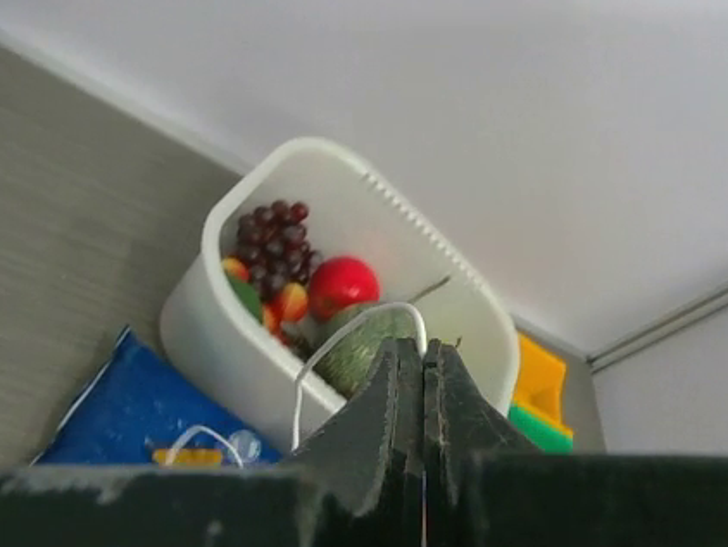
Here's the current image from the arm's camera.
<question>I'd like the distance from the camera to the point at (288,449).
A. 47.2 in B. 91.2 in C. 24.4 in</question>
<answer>C</answer>
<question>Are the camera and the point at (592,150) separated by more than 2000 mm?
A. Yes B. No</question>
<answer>B</answer>
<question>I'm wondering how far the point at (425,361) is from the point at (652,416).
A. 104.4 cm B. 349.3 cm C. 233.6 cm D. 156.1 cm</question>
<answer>A</answer>
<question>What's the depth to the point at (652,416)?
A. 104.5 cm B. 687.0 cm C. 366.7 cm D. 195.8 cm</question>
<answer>A</answer>
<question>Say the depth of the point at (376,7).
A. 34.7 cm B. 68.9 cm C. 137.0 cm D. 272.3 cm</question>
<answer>B</answer>
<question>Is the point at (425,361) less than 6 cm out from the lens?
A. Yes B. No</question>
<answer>B</answer>
